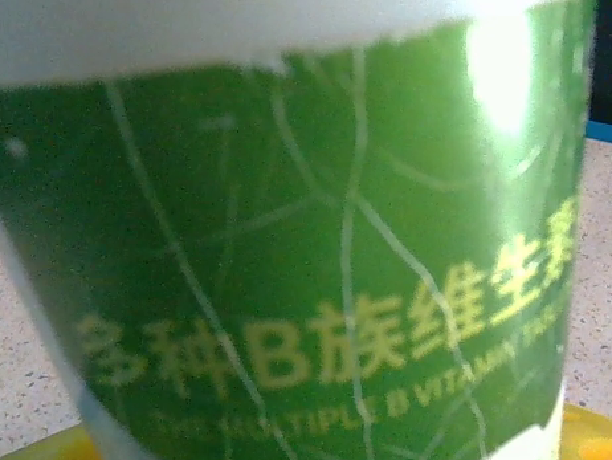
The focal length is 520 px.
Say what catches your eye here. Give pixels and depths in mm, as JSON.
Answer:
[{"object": "shiny green label", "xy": [323, 285], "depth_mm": 42}]

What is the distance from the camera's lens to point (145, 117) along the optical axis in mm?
38

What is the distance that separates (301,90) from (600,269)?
398mm

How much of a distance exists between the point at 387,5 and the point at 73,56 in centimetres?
2.2

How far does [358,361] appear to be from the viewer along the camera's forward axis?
44mm

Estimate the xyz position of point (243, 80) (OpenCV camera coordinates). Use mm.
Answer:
(-4, -11, 37)

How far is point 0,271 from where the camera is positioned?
16.40 inches

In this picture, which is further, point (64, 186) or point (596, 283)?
point (596, 283)

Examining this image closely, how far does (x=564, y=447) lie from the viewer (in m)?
0.064

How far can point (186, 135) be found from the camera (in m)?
0.038

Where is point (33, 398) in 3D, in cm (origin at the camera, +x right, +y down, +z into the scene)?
(-16.1, 10.0, 31.8)

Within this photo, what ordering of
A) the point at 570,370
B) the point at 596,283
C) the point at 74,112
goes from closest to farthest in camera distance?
the point at 74,112 → the point at 570,370 → the point at 596,283

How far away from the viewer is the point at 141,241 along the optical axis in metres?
0.041

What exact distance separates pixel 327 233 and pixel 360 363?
0.47 inches

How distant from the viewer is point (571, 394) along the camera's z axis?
0.940 ft

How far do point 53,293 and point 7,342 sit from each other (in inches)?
14.27

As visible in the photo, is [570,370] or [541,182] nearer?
[541,182]

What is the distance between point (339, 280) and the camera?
0.042 m
